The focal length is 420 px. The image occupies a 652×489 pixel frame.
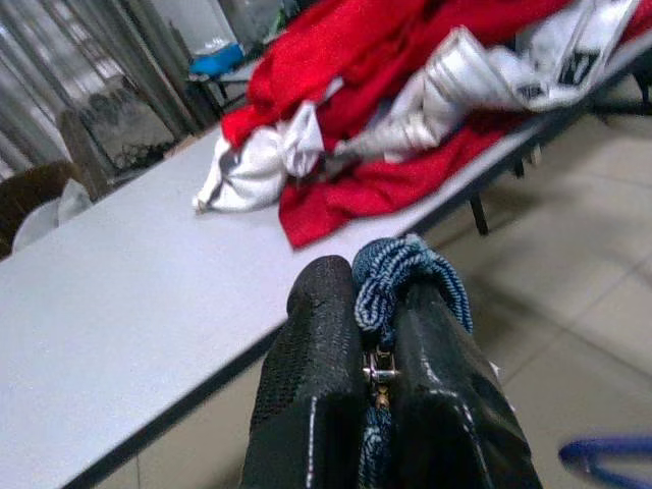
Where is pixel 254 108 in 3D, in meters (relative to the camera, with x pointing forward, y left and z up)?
(0.462, 0.084, 0.156)

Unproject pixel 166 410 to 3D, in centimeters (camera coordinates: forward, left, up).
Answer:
(28.3, 11.2, -11.2)

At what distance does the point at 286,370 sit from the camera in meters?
0.062

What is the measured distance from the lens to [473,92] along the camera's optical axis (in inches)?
13.03

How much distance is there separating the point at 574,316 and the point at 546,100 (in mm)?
791

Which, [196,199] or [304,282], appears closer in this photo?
[304,282]

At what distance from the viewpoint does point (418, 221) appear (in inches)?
12.81

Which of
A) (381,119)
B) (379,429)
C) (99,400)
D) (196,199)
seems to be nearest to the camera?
(379,429)

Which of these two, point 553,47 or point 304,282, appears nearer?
point 304,282

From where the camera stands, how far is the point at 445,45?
1.140 feet

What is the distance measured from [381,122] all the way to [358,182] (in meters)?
0.067

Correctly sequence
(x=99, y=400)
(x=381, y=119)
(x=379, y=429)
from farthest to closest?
(x=381, y=119), (x=99, y=400), (x=379, y=429)

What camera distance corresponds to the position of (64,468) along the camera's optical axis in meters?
0.280

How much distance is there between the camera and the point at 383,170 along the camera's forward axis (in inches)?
14.31

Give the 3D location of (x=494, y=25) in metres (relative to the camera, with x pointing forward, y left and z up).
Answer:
(0.382, -0.155, 0.207)

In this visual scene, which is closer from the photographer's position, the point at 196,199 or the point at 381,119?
the point at 381,119

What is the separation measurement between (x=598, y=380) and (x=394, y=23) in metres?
0.824

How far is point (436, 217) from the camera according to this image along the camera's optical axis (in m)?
0.333

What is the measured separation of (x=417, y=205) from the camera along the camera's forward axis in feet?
1.105

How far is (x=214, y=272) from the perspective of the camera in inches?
15.72

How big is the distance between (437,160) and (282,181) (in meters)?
0.162

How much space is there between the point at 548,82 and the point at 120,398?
450mm

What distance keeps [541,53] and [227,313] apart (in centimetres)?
37.7
